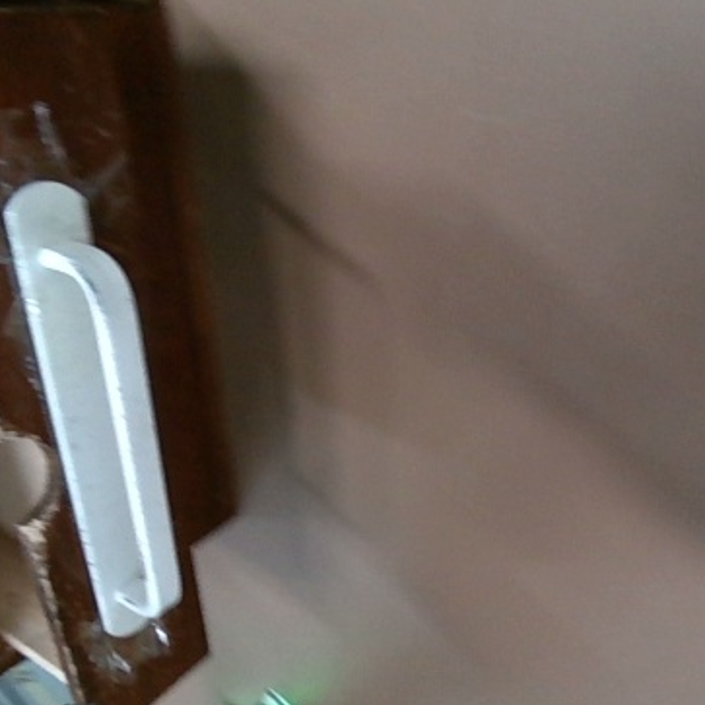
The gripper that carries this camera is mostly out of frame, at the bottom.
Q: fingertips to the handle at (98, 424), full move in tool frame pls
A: 0.103 m to the left, 0.034 m up, 0.160 m forward
